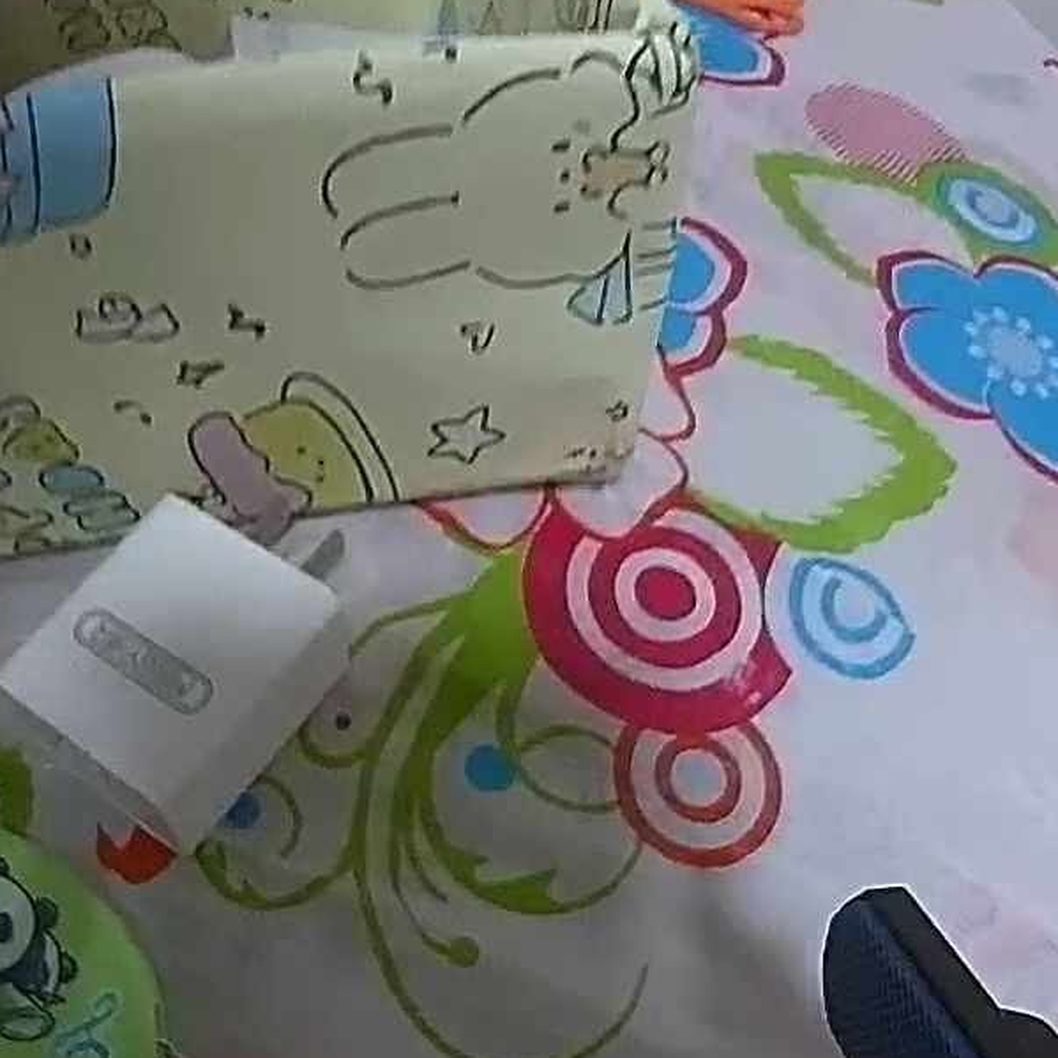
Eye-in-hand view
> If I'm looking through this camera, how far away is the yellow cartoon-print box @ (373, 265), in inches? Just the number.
6.2
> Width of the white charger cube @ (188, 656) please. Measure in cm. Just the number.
4.3
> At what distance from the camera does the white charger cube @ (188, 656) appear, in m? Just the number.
0.169
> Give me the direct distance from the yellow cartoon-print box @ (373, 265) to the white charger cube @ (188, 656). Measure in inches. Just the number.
2.6
